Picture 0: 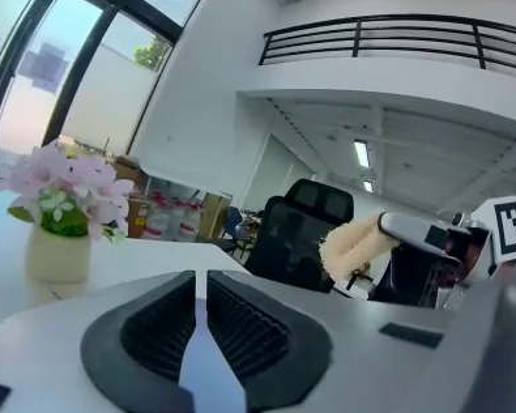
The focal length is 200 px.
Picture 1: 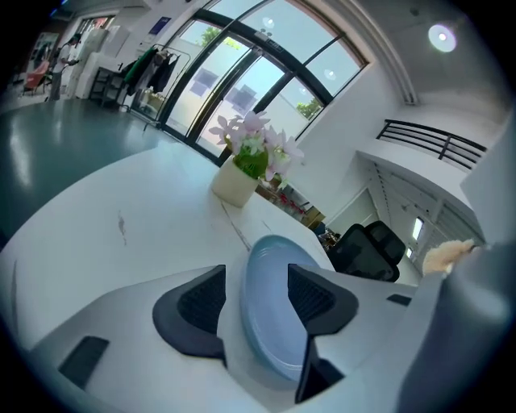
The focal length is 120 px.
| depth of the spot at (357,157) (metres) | 2.2 |
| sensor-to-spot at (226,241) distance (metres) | 0.2 |
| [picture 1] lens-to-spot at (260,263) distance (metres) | 0.2 |
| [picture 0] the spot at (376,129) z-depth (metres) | 2.6 |
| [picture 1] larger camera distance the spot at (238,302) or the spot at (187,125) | spot at (187,125) |
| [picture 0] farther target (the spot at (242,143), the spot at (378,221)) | spot at (242,143) |
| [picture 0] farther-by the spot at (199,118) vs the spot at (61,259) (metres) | 2.3 |
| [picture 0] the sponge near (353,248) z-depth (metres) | 0.2 |
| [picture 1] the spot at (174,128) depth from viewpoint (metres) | 1.9 |
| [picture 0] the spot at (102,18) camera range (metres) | 1.1 |
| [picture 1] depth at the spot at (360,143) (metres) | 2.1 |
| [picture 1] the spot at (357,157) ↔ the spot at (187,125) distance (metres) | 3.7 |
